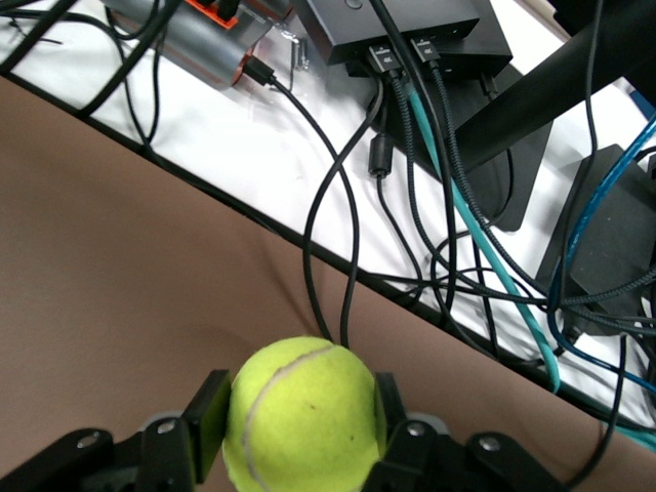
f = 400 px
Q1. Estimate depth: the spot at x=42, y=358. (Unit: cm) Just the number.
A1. 19.3

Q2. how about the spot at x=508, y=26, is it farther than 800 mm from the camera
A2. No.

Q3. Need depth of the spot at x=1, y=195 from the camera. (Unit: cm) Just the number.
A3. 20.4

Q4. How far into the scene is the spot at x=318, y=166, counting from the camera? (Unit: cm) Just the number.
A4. 30.1

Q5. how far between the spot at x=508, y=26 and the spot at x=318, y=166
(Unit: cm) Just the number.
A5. 33.0

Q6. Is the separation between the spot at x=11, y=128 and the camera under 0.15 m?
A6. No.

